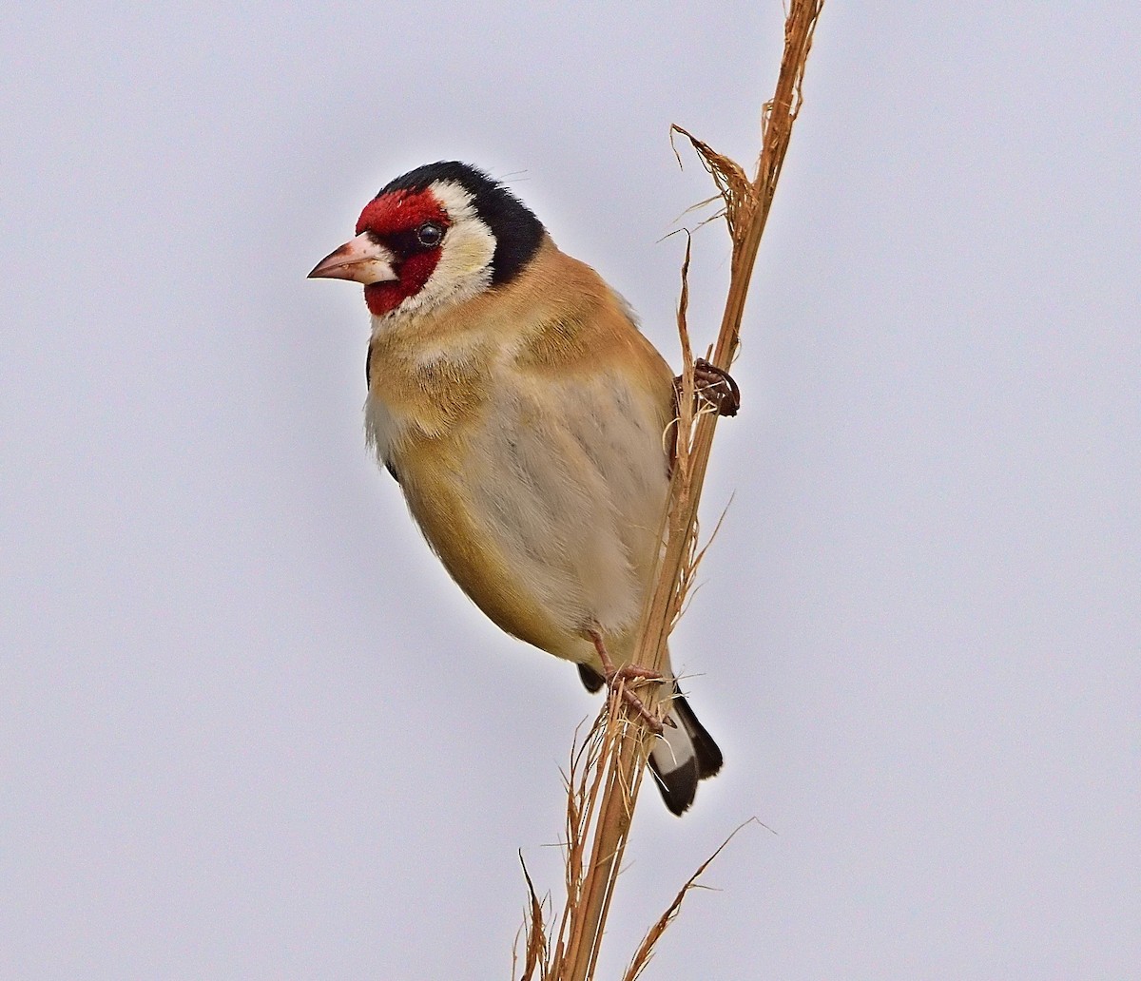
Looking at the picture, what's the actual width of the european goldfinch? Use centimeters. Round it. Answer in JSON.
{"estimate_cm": 5}
